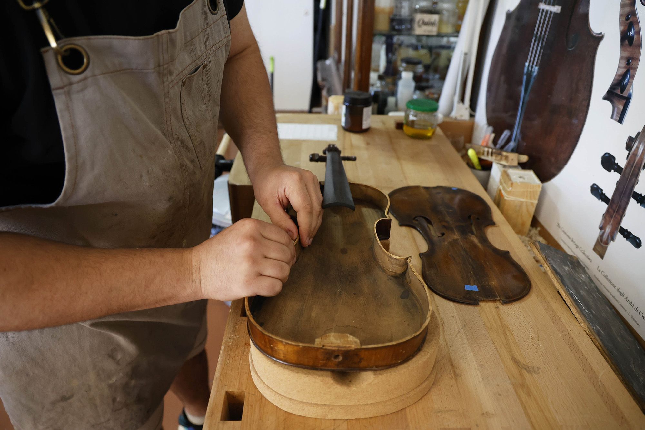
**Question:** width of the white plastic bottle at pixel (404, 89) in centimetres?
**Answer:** 4.8

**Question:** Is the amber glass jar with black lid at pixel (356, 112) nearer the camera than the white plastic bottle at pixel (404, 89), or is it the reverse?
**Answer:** amber glass jar with black lid

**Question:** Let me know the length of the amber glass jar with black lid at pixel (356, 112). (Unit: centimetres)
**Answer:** 9.6

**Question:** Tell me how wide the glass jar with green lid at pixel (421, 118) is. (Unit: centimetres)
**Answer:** 8.0

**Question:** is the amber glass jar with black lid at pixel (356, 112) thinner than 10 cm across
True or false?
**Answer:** true

